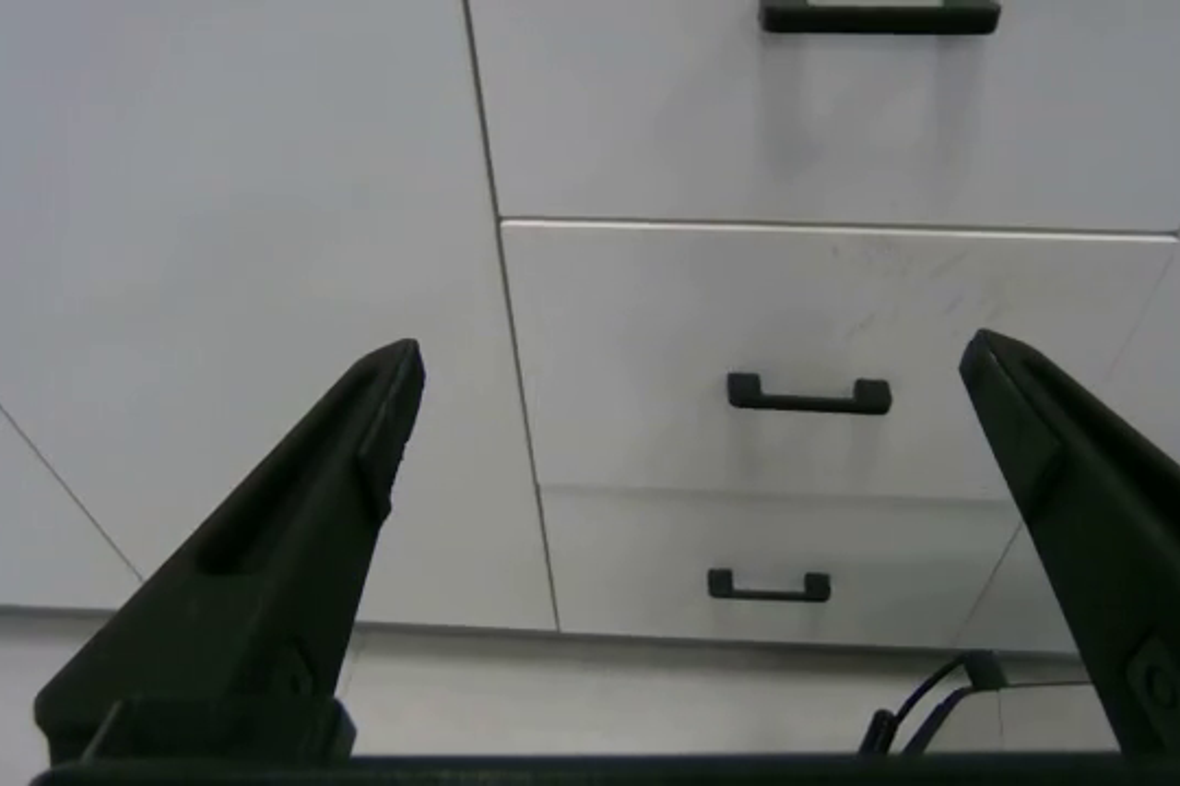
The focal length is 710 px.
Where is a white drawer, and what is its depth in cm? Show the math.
Position in the image: (903, 555)
Opposite edges: (554, 563), (988, 575)
Size in the image = sqrt((988 - 554)^2 + (575 - 563)^2) = 434 px
Physical size: about 34.8 cm
Depth = focal length * physical size / size in the image = 710 * 34.8 / 434 = 56.9 cm
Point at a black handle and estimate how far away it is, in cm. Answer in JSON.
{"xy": [816, 592], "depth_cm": 57.3}
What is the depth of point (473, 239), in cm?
39.5
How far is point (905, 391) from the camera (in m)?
0.450
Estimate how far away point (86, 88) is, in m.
0.355
